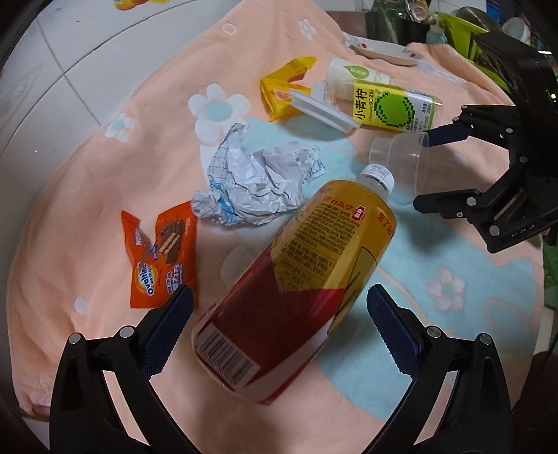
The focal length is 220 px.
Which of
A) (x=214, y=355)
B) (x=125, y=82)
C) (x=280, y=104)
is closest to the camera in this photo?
(x=214, y=355)

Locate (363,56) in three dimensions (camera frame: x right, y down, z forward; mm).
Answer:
(175, -357, 325)

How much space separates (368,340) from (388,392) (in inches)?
1.91

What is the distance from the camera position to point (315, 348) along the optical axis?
0.09 metres

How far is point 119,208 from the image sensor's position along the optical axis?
195mm

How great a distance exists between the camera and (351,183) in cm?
12.9

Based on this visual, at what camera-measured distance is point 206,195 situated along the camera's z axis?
0.16 meters

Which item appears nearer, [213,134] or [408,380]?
[408,380]

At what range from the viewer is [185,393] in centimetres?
13.3

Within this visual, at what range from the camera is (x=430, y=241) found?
15.6 centimetres

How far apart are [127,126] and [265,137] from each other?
174mm

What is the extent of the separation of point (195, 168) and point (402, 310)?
262 millimetres

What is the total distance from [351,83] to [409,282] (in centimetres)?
21.4

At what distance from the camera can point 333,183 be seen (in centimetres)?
13.6

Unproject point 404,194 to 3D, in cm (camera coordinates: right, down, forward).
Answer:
(10.7, -2.7, 16.5)

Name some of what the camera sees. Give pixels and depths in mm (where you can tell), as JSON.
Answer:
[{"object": "yellow wrapper", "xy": [286, 87]}, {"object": "peach towel", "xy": [87, 196]}, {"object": "orange Ovaltine wrapper", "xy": [160, 258], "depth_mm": 191}, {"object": "green dish rack", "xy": [467, 35]}]

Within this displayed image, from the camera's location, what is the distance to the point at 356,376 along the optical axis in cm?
12.1

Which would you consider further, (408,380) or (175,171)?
(175,171)
